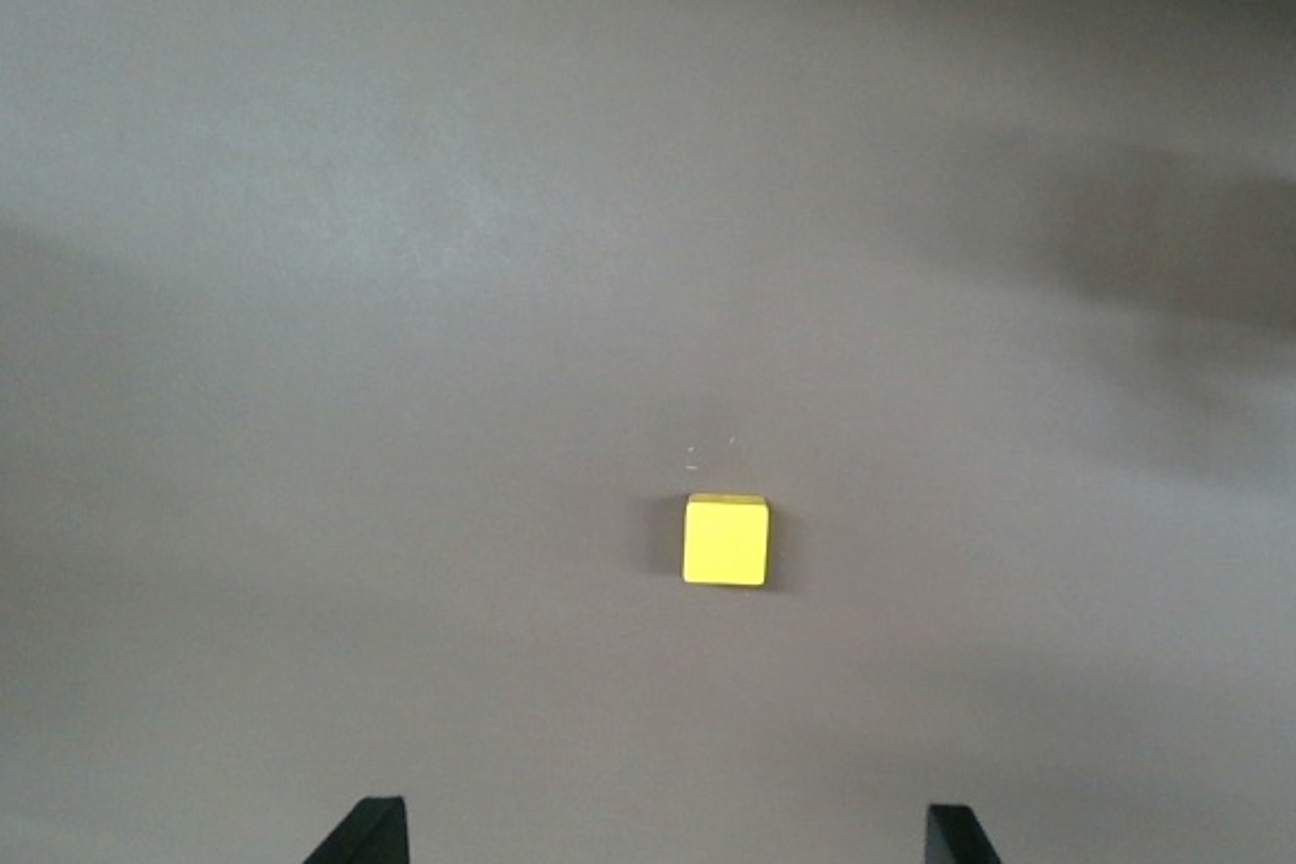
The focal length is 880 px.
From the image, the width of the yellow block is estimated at 50 millimeters.
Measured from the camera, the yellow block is 535 millimeters away.
